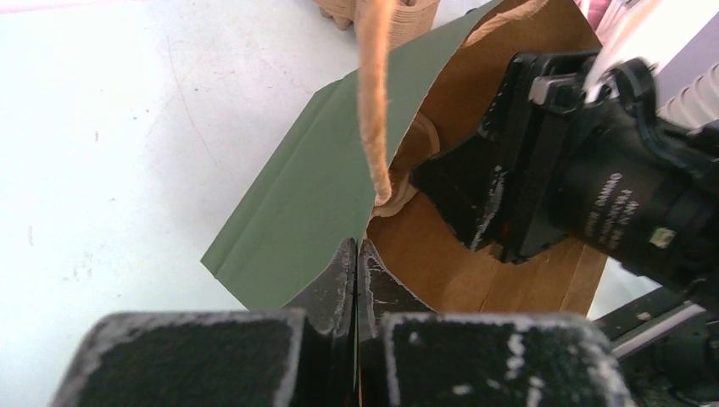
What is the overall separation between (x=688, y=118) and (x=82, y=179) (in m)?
0.683

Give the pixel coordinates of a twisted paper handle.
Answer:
(374, 102)

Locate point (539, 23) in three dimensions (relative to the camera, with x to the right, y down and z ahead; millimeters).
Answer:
(100, -102, 202)

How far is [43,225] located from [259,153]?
24.8 cm

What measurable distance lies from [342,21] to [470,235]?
0.517 metres

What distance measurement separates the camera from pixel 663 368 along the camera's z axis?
0.390 m

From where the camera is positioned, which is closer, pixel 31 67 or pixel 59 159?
pixel 59 159

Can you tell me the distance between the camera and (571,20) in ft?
0.641

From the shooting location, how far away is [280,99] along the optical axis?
0.527 metres

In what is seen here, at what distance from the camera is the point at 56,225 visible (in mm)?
399

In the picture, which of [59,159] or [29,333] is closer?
[29,333]

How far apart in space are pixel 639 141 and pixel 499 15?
0.335 feet

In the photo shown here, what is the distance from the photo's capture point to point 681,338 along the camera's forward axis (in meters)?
0.392

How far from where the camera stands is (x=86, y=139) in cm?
45.4

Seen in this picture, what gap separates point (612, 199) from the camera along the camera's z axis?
14.0 cm

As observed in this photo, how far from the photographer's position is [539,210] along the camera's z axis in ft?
0.512

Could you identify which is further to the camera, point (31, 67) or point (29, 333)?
point (31, 67)

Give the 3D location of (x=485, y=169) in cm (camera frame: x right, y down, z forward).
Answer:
(6.4, -1.8, 18.6)
